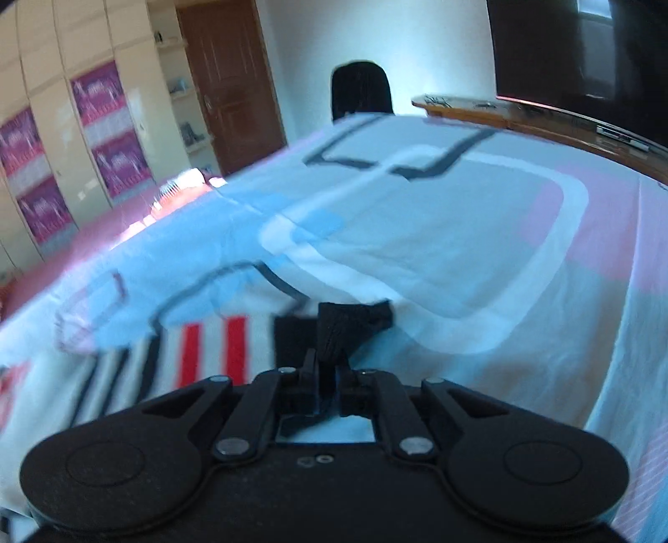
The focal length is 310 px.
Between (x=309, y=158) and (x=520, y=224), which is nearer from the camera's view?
(x=520, y=224)

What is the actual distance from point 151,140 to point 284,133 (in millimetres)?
1613

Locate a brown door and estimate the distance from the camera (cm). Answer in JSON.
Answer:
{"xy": [234, 84], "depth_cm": 255.6}

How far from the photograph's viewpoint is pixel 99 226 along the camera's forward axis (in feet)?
4.484

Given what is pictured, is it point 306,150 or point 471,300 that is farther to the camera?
point 306,150

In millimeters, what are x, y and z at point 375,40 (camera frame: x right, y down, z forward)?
(347, -1788, 1736)

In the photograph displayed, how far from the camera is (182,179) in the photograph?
133.3cm

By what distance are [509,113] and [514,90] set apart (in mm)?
156

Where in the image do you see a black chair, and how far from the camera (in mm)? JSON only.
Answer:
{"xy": [361, 90], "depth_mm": 2007}

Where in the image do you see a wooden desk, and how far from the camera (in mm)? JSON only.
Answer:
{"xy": [522, 117], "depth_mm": 1038}

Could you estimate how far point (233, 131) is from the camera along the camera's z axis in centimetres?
279.7

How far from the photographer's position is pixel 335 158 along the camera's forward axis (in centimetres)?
38.9

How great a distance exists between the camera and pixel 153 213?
115.4 centimetres

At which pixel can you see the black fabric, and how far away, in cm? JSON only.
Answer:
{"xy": [342, 322], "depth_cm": 13.9}

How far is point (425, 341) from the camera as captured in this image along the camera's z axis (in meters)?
0.150

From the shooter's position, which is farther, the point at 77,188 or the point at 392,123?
the point at 77,188

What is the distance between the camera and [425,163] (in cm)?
30.6

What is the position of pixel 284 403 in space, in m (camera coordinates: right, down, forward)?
(-0.013, 0.037, 0.092)

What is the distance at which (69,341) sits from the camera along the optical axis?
216mm

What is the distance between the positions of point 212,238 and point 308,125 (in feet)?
9.983

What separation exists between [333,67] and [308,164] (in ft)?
8.090
